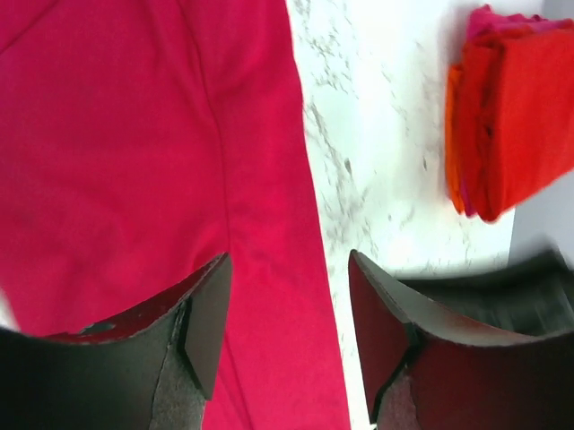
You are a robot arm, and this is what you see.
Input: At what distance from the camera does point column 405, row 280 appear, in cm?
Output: ~26.8 cm
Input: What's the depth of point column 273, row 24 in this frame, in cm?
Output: ~25.4 cm
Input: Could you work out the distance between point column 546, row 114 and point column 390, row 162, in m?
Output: ~0.224 m
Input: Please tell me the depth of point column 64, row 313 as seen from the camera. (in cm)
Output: ~21.1 cm
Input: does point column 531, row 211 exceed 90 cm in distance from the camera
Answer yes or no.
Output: no
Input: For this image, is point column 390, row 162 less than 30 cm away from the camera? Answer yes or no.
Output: no
